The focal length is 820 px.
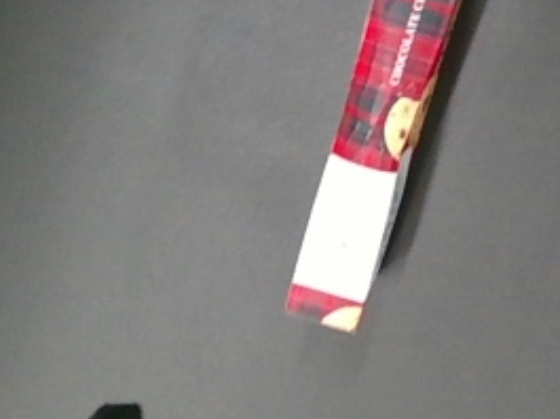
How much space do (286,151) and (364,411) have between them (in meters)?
0.181

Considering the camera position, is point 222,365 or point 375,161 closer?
point 375,161

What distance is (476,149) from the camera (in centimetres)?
47.9

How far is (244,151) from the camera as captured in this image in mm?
510

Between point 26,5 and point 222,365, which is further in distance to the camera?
point 222,365

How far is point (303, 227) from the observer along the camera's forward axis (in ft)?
1.697

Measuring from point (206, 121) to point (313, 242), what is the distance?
12.3cm

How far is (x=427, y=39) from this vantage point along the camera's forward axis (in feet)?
1.260

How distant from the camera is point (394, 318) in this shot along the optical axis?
0.524 metres

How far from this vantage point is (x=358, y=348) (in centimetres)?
53.5

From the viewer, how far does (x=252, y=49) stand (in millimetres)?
489

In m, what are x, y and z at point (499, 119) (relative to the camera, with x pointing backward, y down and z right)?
(-0.471, -0.053, 0.130)

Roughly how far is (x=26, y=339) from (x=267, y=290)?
6.43 inches

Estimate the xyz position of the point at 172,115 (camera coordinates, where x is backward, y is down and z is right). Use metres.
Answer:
(-0.512, -0.057, -0.063)

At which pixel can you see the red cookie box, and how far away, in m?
[392,98], 0.394 m

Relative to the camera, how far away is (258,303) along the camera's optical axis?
53.9cm

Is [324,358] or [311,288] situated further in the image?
[324,358]

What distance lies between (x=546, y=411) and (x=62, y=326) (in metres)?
0.318
